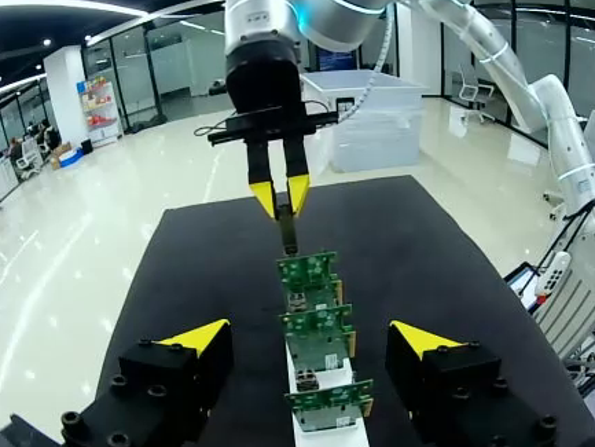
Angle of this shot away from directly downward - 56 deg
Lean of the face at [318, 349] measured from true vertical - 1 deg
